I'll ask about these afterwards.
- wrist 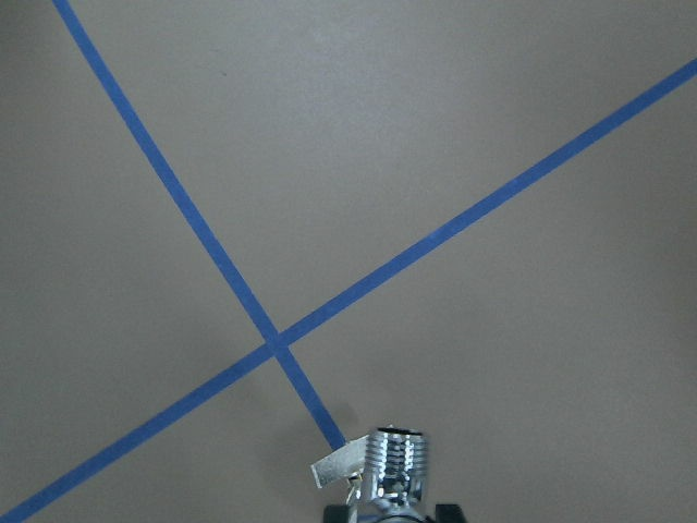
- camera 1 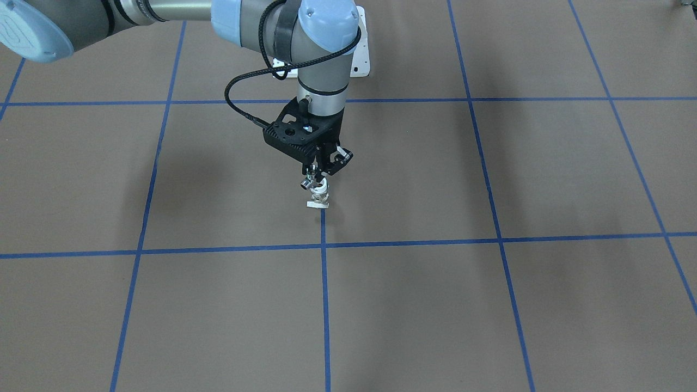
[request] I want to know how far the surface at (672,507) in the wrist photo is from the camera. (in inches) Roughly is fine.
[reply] 12 inches
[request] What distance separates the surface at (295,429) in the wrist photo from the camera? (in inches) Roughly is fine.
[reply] 12 inches
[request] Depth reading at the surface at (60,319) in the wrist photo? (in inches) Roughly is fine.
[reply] 13 inches
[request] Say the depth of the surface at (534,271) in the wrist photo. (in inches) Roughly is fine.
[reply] 13 inches
